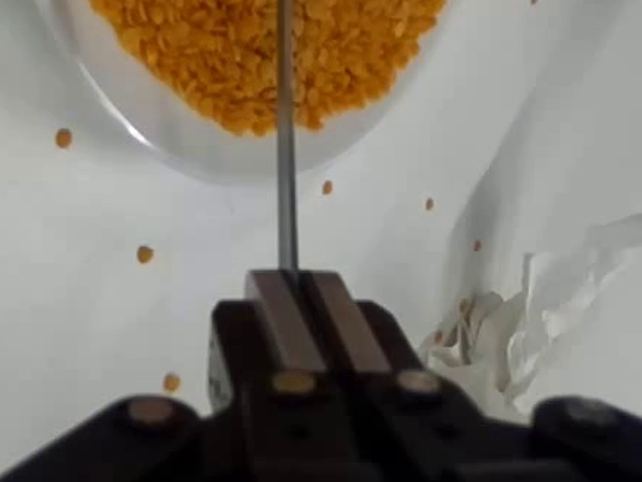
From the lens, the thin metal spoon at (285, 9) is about 21 cm away.
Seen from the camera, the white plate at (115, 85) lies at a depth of 18 cm.
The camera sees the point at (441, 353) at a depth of 37 cm.
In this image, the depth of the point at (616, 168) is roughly 51 cm.
